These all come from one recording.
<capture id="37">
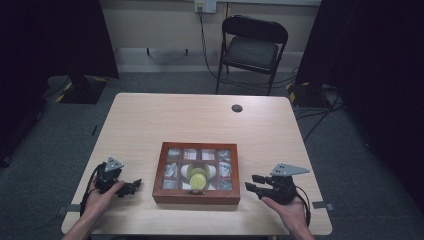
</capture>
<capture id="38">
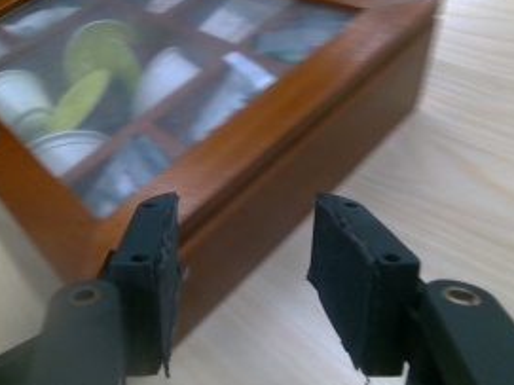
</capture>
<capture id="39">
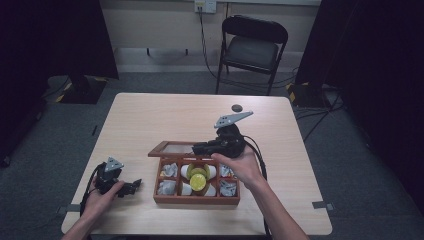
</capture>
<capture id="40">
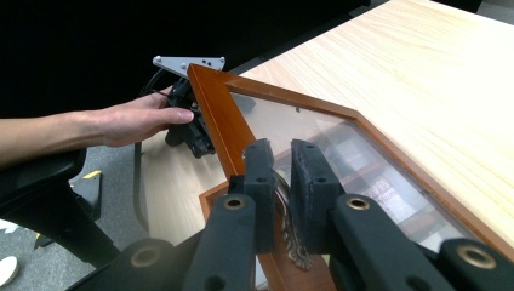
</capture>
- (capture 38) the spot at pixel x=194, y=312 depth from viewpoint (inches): 6.6
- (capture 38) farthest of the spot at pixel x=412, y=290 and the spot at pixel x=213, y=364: spot at pixel x=213, y=364
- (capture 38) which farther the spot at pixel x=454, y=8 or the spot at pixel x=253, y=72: spot at pixel x=454, y=8
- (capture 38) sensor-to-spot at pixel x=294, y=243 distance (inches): 7.8
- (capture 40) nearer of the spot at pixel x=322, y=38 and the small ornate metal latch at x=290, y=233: small ornate metal latch at x=290, y=233
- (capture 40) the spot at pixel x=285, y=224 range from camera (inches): 3.9
